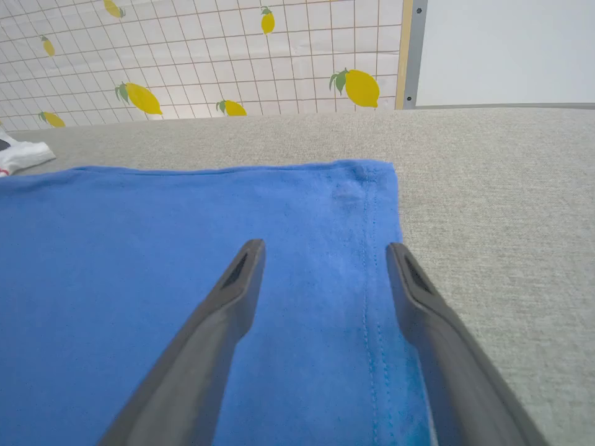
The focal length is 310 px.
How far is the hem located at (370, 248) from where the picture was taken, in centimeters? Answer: 14.6 centimeters.
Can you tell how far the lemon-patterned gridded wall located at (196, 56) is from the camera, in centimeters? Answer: 75.0 centimeters.
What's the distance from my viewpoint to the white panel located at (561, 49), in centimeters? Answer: 72.6 centimeters.
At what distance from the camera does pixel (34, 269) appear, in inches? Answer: 6.6 inches.
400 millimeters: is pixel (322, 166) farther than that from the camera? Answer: No.
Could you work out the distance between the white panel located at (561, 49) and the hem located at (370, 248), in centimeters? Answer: 98.5 centimeters.
